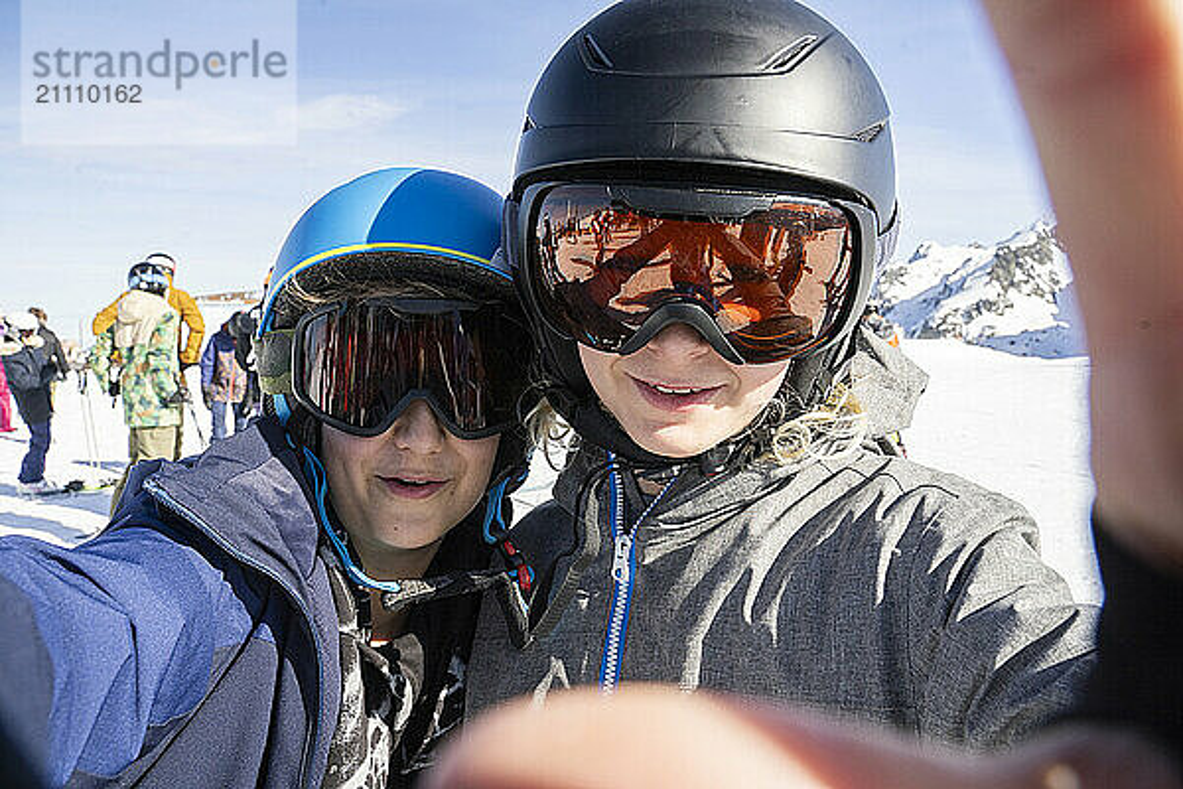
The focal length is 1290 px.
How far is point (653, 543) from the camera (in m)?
0.728
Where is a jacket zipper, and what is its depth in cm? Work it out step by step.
Location: (622, 574)
Opposite edges: (610, 693), (614, 454)
Apparent size = √((614 - 610)² + (693 - 454)²) = 239 px
Actual size ≈ 13.4 cm
Distance = focal length · actual size / apparent size = 1290 · 13.4 / 239 = 72.3 cm
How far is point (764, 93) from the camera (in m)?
0.716
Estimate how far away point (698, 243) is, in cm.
73.4
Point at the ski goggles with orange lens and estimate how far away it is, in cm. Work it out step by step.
Location: (693, 267)
Opposite edges: (527, 255), (866, 279)
Apparent size = √((866 - 527)² + (279 - 255)²) = 340 px
Actual size ≈ 19.5 cm
Distance = focal length · actual size / apparent size = 1290 · 19.5 / 340 = 74.0 cm
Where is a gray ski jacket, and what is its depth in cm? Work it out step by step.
Location: (799, 596)
Opposite edges: (486, 596), (1095, 620)
Apparent size = √((1095 - 486)² + (620 - 596)²) = 609 px
Actual size ≈ 31.8 cm
Distance = focal length · actual size / apparent size = 1290 · 31.8 / 609 = 67.4 cm
